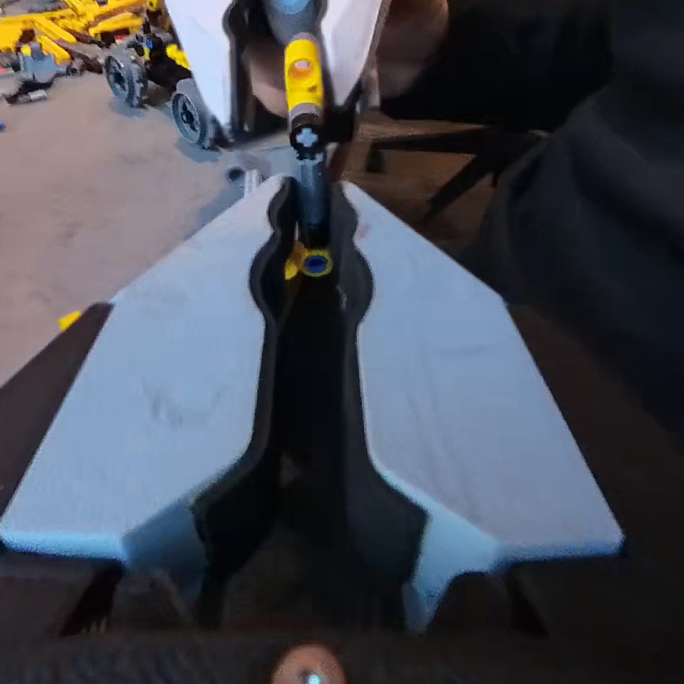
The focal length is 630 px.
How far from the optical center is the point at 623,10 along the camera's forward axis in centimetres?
21.3

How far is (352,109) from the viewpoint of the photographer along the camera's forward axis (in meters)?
0.168

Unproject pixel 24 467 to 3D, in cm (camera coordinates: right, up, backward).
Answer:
(-3.6, -1.3, -7.3)

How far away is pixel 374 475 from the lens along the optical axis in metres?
0.074

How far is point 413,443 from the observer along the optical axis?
7.7 centimetres

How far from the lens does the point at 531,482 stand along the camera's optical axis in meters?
0.074

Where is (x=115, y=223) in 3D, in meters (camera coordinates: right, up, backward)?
(-0.113, 0.060, -0.304)

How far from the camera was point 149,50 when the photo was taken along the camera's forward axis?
0.390m

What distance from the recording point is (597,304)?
202 millimetres

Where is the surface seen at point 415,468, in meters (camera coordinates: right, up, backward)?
(0.008, -0.013, -0.075)

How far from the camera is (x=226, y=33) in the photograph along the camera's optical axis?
0.175 m

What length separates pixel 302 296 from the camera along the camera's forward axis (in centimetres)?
28.0
